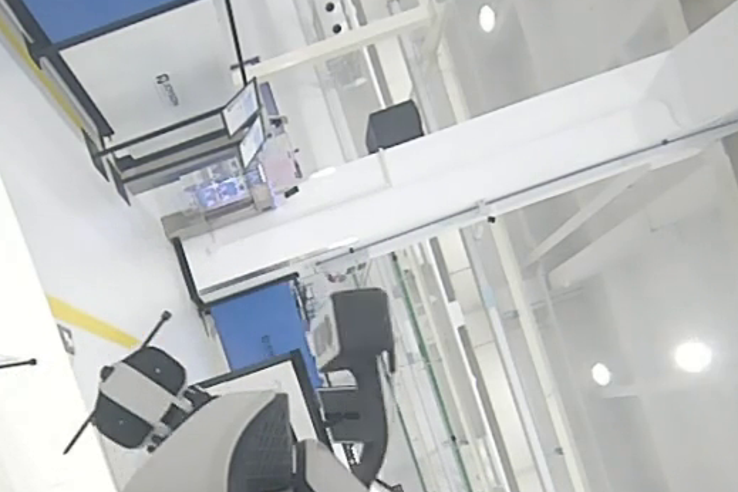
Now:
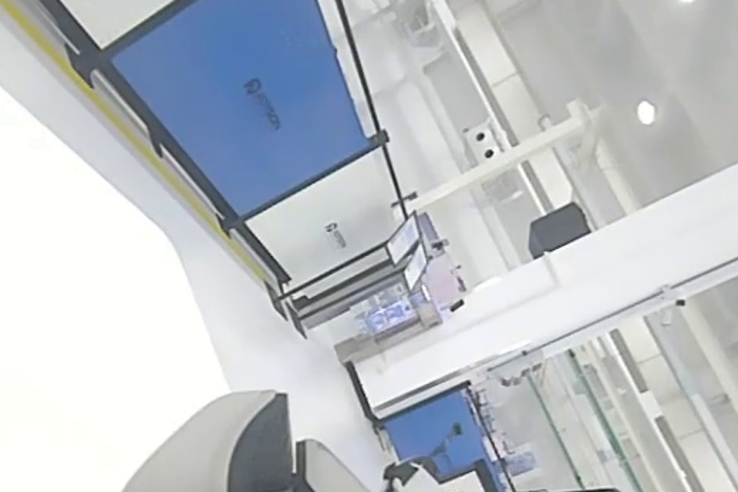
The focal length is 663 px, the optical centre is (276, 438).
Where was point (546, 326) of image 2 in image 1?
[374, 226]
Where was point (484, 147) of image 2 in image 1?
[332, 19]
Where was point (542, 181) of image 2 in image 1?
[385, 70]
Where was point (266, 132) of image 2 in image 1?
out of view
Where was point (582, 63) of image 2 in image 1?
out of view
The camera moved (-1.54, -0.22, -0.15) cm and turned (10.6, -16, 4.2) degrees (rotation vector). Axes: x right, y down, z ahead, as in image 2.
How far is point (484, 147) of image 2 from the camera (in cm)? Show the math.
Same point in image 1: (332, 19)
Lens distortion: small
With the camera's turn undone = (332, 19) rotated by (-10.6, 16, -4.2) degrees = (487, 148)
Parallax in x = 487 - 484 = 3 px, too small to triangulate
Depth by eye ≈ 431.1 cm
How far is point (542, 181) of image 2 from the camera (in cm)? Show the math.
Same point in image 1: (385, 70)
Lens distortion: small
With the camera's turn undone = (385, 70) rotated by (-10.6, 16, -4.2) degrees = (548, 182)
Parallax in x = 548 - 542 = 6 px, too small to triangulate
Depth by eye ≈ 438.0 cm
